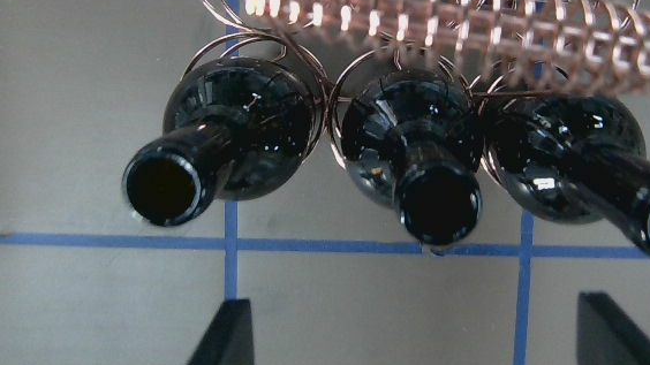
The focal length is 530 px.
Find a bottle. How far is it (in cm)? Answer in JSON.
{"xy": [239, 113], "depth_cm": 22.8}
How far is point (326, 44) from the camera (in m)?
0.42
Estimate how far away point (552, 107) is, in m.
0.26
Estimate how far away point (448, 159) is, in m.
0.17
